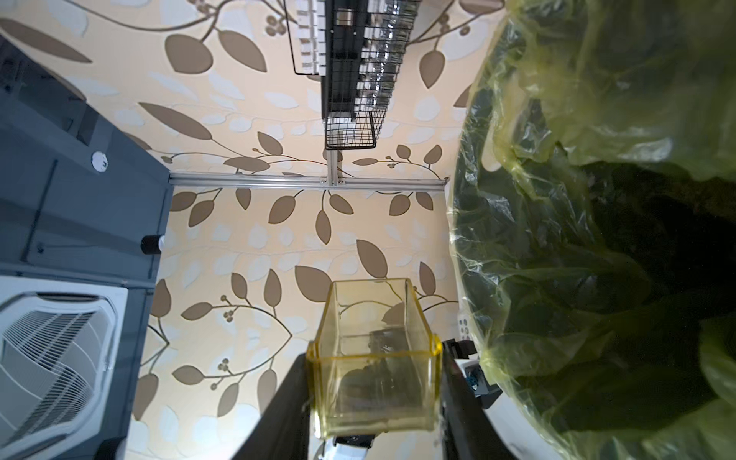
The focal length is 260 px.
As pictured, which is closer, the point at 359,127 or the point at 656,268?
the point at 656,268

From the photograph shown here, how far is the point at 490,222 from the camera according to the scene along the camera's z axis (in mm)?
224

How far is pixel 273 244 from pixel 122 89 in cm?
50.8

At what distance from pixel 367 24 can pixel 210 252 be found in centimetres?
86.9

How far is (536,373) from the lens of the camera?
0.16m

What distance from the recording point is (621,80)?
0.11 metres

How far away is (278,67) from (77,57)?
1.185ft

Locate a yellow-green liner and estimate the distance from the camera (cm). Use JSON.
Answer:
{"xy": [597, 239], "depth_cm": 20.9}

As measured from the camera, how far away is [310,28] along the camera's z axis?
0.849 feet

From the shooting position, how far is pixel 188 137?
69.5cm

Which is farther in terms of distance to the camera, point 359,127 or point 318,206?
point 318,206

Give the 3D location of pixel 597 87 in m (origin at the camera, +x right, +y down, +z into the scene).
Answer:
(0.098, -0.057, 0.113)

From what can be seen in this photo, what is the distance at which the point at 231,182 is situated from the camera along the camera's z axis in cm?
90.4

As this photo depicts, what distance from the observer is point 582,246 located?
8.18 inches

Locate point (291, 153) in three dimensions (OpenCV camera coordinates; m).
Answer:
(-0.248, -0.200, 0.769)

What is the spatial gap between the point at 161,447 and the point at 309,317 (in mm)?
520

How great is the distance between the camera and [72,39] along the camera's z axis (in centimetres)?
44.1

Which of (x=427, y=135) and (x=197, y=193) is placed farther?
(x=197, y=193)

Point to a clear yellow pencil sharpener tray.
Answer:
(374, 350)
